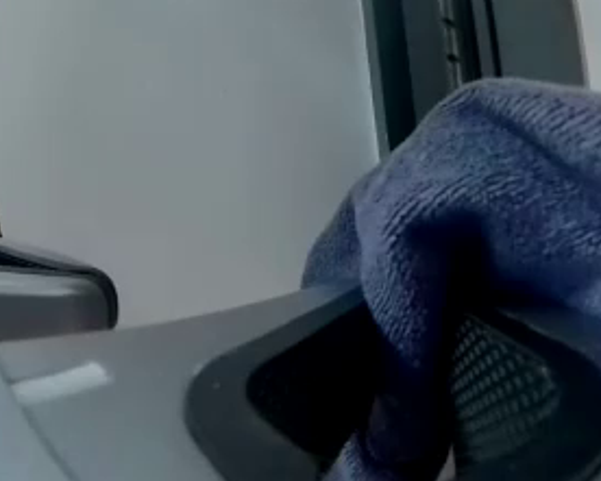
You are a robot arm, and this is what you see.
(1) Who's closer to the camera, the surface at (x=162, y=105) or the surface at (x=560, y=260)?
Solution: The surface at (x=560, y=260).
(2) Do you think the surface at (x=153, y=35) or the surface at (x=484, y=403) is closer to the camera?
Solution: The surface at (x=484, y=403).
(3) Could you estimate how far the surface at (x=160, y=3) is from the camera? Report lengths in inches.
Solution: 7.8 inches.
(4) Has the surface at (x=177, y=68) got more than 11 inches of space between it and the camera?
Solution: No.
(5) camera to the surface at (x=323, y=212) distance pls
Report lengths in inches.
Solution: 9.6 inches.
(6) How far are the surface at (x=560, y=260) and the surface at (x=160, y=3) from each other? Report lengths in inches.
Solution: 10.8 inches.
